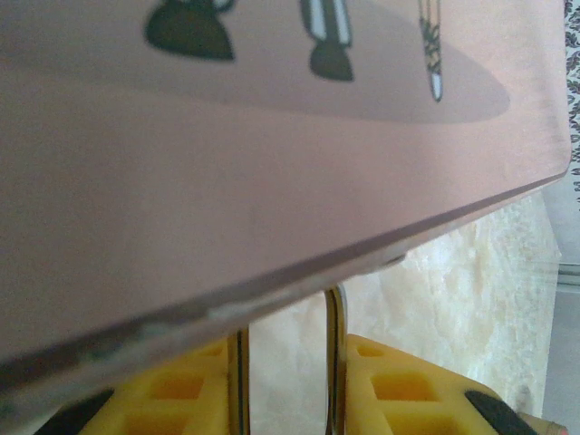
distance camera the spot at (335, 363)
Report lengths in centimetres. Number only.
8
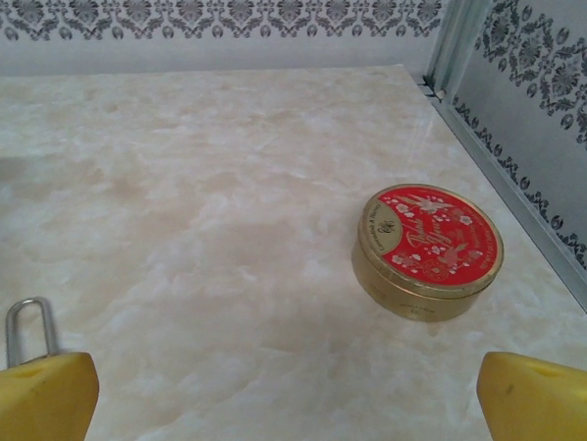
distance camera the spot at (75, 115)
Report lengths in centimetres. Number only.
41
